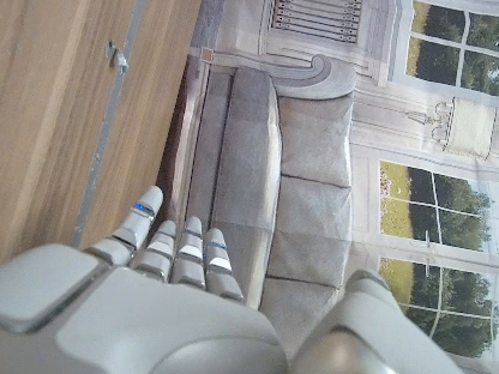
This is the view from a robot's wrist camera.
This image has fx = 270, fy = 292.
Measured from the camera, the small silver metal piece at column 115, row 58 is 238 mm away.
